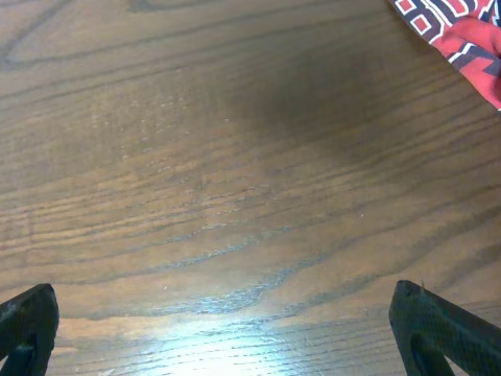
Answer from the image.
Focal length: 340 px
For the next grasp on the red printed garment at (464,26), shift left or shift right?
right
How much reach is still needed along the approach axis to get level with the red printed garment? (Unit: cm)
14.7
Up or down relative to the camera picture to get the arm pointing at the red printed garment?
up
